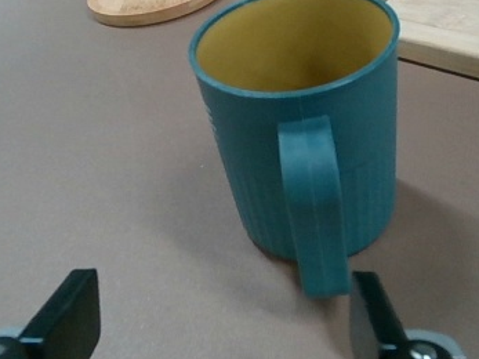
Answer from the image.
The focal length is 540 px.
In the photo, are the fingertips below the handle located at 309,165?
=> yes
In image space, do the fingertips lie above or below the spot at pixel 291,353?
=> above
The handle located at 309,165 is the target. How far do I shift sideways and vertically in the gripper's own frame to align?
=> 2.7 centimetres right; 4.3 centimetres up
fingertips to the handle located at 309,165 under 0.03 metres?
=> no
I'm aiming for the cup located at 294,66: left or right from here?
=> right
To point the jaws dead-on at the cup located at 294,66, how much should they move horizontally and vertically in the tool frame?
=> 2.8 centimetres right; 7.3 centimetres up
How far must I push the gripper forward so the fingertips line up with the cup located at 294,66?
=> about 10.3 centimetres
